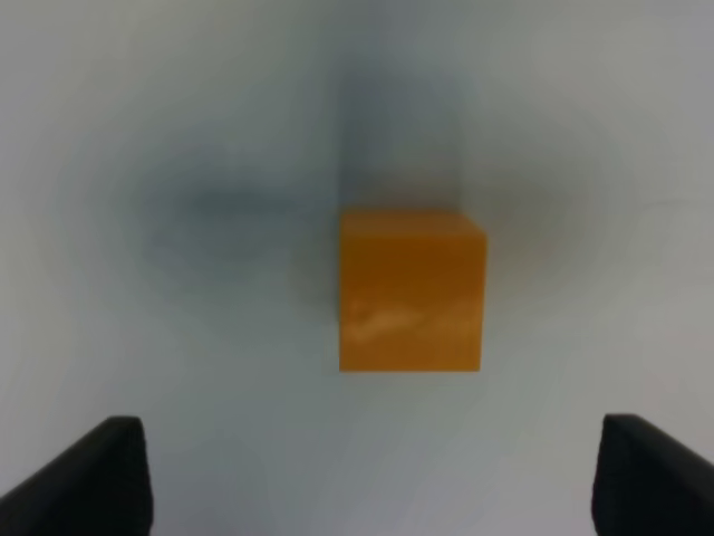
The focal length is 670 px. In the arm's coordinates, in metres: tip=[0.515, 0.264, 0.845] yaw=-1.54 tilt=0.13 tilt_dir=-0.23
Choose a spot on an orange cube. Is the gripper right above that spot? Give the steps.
Orange cube: at (412, 290)
Going straight down, the gripper lands at: (366, 320)
Offset right in the picture ≈ 0.012 m
Offset up in the picture ≈ 0.009 m
Picture right, in the arm's axes = (cos(yaw), sin(yaw)) = (cos(-1.54), sin(-1.54)) = (0.031, -1.000)
Picture up, in the arm's axes = (-sin(yaw), cos(yaw)) = (1.000, 0.031)
Move = offset right × picture right + offset up × picture up = 0.012 × (0.031, -1.000) + 0.009 × (1.000, 0.031) = (0.009, -0.012) m
Goal = tip + move = (0.515, 0.264) + (0.009, -0.012) = (0.524, 0.252) m
Distance to move = √(0.009² + (-0.012)²) = 0.015 m
Lined up (within 0.02 m)? 0.015 < 0.02, so yes
